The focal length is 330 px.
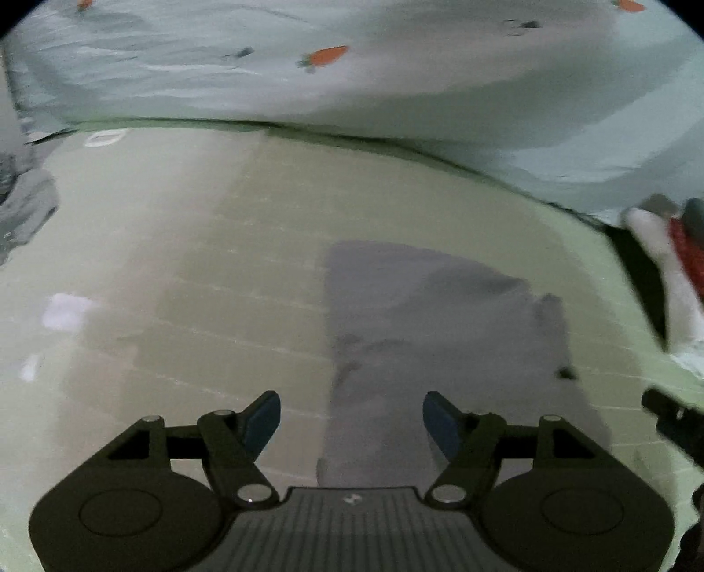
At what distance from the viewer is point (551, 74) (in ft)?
0.98

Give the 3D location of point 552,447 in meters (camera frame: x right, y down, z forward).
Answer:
(0.055, 0.034, 0.074)

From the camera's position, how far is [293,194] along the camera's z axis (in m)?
0.37

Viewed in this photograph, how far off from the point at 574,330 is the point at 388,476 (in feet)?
0.97

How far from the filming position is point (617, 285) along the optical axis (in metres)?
0.43

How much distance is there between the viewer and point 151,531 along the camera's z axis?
1.67 inches

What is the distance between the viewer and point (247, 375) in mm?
233

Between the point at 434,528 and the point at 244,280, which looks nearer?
the point at 434,528

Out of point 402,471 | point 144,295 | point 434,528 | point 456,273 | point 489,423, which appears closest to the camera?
point 434,528

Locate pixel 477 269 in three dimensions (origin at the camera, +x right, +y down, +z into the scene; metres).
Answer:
(0.139, -0.060, 0.343)

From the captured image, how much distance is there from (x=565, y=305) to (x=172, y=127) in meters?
0.66

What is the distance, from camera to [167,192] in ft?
1.11

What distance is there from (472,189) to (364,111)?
0.679 ft

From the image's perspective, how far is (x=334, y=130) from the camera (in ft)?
1.47

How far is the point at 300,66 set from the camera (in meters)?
0.36

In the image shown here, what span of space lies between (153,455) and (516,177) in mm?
605

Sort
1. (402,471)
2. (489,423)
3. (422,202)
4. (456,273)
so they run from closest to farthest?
1. (489,423)
2. (402,471)
3. (456,273)
4. (422,202)

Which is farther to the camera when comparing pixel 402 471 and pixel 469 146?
pixel 469 146

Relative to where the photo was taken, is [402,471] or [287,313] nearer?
[402,471]

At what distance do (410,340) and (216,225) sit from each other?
0.757 feet

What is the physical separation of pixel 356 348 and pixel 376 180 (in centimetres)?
27.0

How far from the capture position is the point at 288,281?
0.958 ft

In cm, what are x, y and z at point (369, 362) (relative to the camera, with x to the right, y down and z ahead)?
(1.4, 3.1, 25.4)
